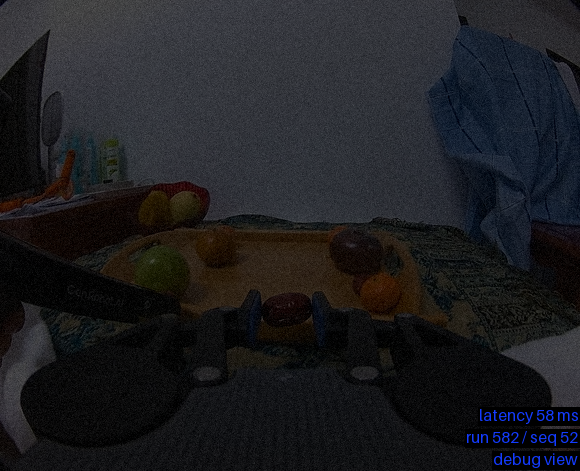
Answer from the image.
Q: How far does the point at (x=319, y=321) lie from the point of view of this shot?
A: approx. 10.9cm
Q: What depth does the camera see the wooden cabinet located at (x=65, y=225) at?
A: approx. 44.0cm
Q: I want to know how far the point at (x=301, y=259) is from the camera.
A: approx. 36.2cm
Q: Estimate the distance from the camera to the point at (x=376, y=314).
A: approx. 22.2cm
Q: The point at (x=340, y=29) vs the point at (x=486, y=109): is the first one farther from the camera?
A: yep
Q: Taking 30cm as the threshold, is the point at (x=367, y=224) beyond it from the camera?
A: yep
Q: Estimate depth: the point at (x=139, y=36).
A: approx. 74.0cm
